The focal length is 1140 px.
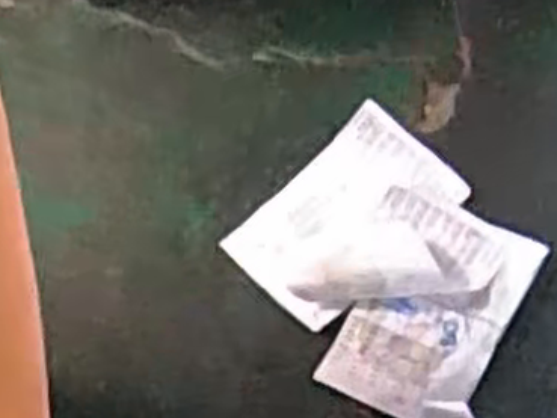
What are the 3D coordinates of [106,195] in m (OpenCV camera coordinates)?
(-0.083, -0.006, 0.568)

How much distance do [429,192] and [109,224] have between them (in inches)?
6.11

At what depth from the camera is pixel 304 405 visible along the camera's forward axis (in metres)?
0.50

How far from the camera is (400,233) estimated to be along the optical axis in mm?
512

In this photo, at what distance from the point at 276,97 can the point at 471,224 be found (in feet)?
0.41

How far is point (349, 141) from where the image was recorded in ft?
1.78

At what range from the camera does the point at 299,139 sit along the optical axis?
1.841 feet

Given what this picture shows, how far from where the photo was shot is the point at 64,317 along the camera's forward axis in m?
0.55

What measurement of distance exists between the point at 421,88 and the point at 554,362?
157 mm

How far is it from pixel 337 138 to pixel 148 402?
15.1 cm

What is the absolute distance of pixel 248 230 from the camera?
0.54 meters

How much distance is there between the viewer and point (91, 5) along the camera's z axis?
612 mm

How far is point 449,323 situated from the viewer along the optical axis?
1.629 ft

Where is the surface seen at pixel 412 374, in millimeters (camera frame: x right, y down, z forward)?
(58, 72, 489)

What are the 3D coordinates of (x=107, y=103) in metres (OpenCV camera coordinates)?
(-0.084, -0.052, 0.589)

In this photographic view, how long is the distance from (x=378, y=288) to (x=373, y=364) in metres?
0.03

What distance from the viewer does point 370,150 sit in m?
0.54

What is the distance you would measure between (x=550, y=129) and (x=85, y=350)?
245 millimetres
